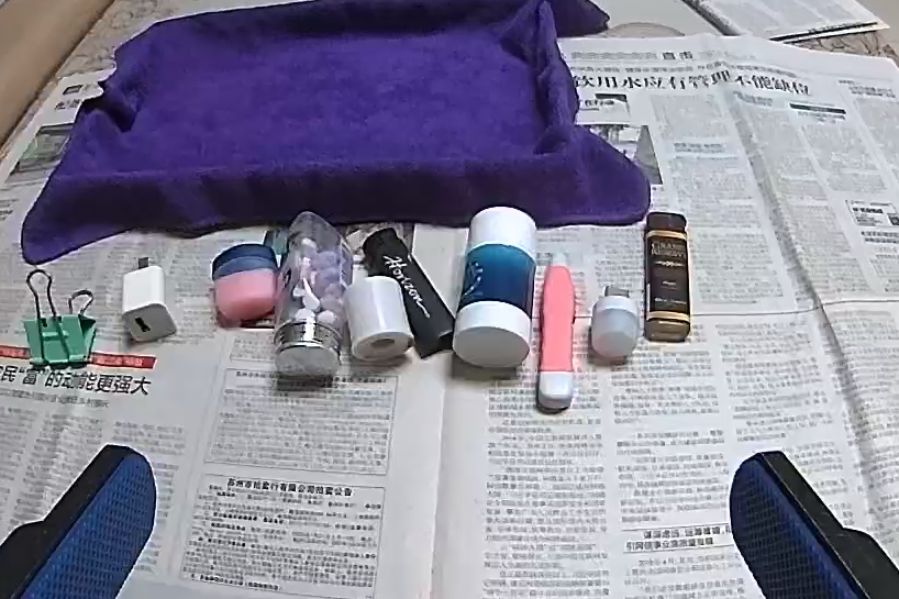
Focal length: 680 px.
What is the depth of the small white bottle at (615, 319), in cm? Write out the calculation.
True size ≈ 3.3 cm
Edges: (615, 295), (615, 364)
Size in the image = 364 - 295 = 69 px
Depth = focal length * true size / size in the image = 680 * 3.3 / 69 = 32.5 cm
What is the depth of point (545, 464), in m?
0.285
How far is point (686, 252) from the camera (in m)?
0.348
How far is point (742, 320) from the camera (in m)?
0.325
